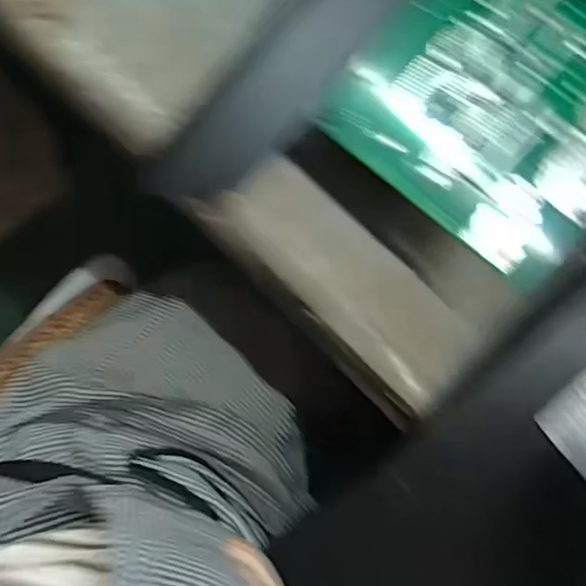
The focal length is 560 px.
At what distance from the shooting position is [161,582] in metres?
0.227

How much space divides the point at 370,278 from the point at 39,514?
25.1 cm

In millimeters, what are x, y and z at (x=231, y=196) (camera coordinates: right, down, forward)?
(-43, -64, 360)

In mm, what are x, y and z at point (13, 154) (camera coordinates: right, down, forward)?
(-455, -227, 817)

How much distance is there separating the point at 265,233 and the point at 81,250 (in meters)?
0.624

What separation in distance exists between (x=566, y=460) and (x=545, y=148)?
197mm

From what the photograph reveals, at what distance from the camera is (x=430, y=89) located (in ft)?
1.144

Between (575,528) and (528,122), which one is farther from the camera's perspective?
(575,528)

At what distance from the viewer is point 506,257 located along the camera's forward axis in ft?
1.208

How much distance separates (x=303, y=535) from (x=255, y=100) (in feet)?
1.089

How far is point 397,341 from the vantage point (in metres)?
0.410

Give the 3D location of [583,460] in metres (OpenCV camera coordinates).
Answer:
(0.172, 0.100, 0.418)

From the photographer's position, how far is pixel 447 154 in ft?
1.169

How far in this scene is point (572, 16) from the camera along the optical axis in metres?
0.356

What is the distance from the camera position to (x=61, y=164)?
84.1 cm

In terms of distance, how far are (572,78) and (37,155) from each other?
74.6 cm

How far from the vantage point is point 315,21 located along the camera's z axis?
1.082ft

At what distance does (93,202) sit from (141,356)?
479 mm

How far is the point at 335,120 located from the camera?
342mm
